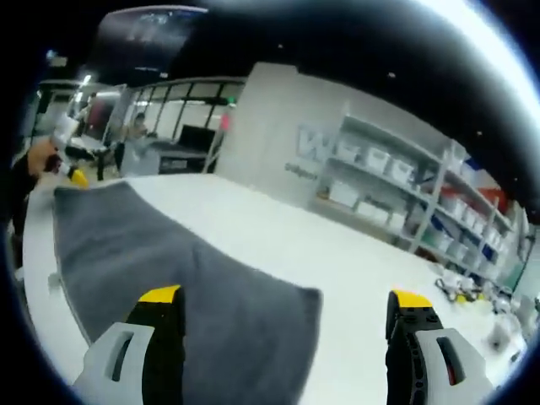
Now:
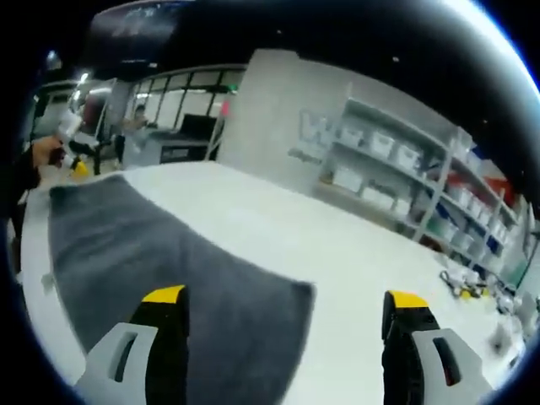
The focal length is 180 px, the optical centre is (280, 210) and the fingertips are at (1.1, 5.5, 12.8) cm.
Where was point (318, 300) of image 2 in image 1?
[325, 306]
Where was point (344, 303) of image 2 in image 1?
[348, 308]
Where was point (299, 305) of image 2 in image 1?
[307, 309]
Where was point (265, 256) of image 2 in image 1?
[270, 265]
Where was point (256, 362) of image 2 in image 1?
[271, 362]
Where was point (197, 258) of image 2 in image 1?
[204, 263]
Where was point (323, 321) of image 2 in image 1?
[330, 324]
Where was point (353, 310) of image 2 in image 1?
[357, 314]
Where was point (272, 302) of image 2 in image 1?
[281, 307]
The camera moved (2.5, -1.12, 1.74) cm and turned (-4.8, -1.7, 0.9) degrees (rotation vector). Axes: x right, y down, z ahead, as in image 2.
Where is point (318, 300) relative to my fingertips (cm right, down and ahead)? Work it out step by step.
Same point in image 1: (325, 306)
Lens distortion: too large to triangulate
Depth by eye ≈ 29.9 cm
Right of the camera ≈ 6.9 cm
Down from the camera ≈ 16.8 cm
Offset = (right, down, depth) - fingertips = (6.9, 16.8, 29.9) - (1.1, 5.5, 12.8) = (5.8, 11.3, 17.1) cm
Between the fingers? no
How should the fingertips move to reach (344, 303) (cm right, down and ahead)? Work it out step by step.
Same point in image 1: (348, 308)
Lens distortion: too large to triangulate
Depth by eye ≈ 30.7 cm
Right of the camera ≈ 12.6 cm
Down from the camera ≈ 18.5 cm
Offset = (right, down, depth) - fingertips = (12.6, 18.5, 30.7) - (1.1, 5.5, 12.8) = (11.5, 13.0, 17.9) cm
Between the fingers? no
